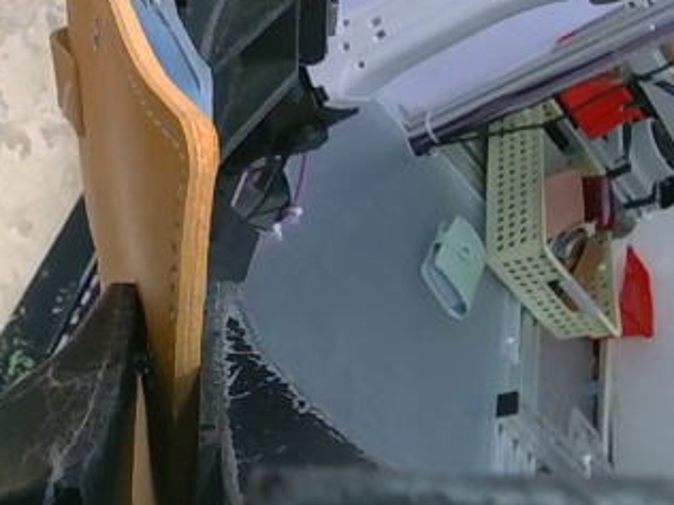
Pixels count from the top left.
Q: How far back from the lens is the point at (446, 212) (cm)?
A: Estimated at 105.3 cm.
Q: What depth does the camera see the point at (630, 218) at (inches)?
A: It's roughly 66.7 in from the lens.
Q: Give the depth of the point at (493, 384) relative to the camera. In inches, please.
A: About 39.8 in from the camera.
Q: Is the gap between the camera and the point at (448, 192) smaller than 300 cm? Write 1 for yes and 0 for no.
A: 1
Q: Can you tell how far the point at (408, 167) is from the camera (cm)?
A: Estimated at 101.7 cm.
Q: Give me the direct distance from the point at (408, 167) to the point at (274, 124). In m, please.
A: approx 0.389 m
